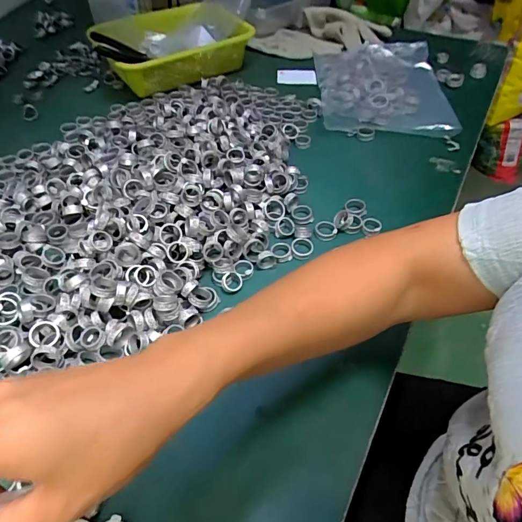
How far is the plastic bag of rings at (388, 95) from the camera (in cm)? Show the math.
Endpoints: (323, 124), (459, 120)
True span ≈ 24.2 cm
Apparent span = sqrt((459 - 323)^2 + (124 - 120)^2) = 136 px
Focal length ≈ 410 px
Distance = focal length * true span / apparent span = 410 * 24.2 / 136 = 73.0 cm
